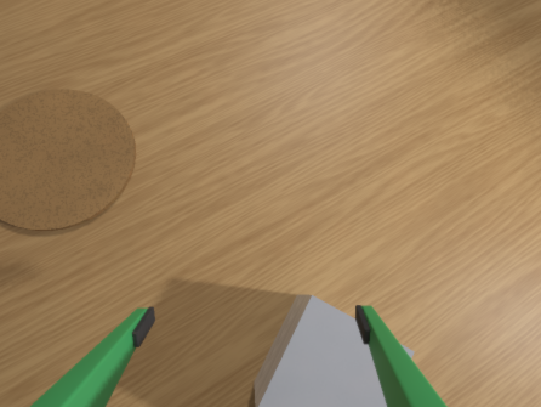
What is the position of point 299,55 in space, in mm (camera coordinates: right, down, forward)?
(23, -118, 267)

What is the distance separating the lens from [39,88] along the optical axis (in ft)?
0.812

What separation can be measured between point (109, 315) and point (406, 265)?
191 mm

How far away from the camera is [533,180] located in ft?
0.826

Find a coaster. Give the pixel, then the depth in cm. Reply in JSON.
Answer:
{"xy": [53, 159], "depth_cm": 23.1}

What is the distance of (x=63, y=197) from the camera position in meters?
0.225

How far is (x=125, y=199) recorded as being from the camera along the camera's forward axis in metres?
0.231

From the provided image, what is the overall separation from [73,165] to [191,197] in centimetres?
7.8

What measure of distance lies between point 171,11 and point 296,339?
25.7 cm

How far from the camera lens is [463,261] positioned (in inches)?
9.18

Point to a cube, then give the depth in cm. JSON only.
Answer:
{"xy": [324, 384], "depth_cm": 15.8}

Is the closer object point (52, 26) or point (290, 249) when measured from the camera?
point (290, 249)

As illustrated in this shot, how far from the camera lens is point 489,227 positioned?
0.789 feet

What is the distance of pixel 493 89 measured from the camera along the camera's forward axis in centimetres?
27.0

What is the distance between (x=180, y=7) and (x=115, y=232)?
0.596 ft

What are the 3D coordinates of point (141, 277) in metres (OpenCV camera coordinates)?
(-0.080, 0.046, 0.220)

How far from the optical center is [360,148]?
0.250 meters
